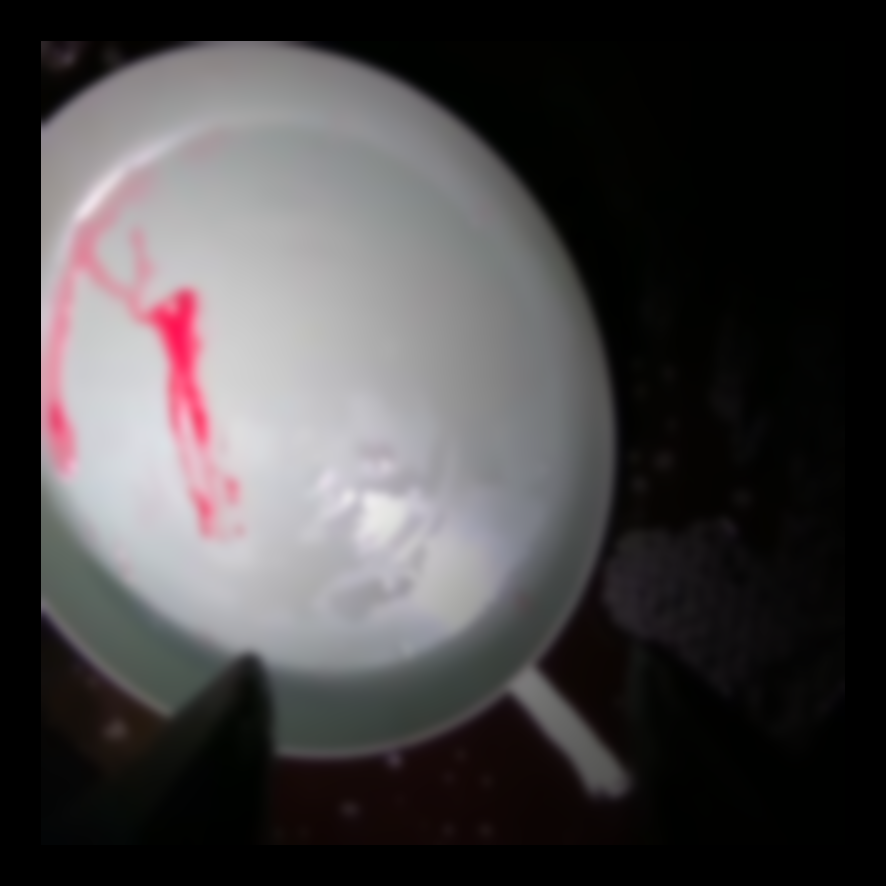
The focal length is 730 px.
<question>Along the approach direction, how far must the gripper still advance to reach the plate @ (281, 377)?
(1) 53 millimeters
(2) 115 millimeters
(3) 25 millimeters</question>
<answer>2</answer>
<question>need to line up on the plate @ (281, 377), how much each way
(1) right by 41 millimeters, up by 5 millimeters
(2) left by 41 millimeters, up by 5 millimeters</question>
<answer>2</answer>
